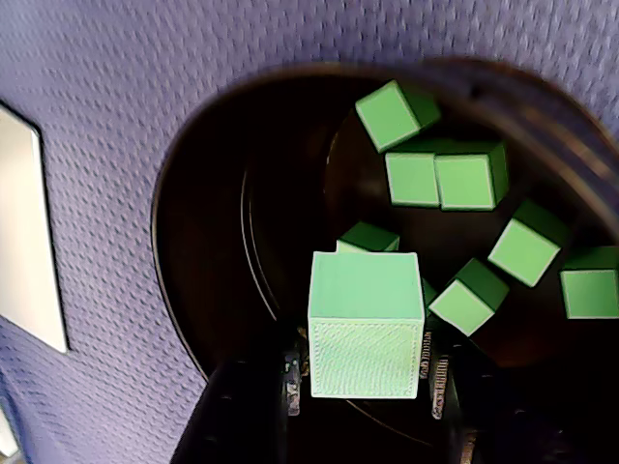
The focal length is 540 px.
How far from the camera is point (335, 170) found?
250 mm

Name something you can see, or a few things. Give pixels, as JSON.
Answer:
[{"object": "eighth cube", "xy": [366, 325]}]

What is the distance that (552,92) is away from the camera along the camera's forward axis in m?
0.20

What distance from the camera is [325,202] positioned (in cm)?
25.6

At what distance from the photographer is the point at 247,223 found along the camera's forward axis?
0.24 m

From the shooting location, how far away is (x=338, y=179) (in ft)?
0.82
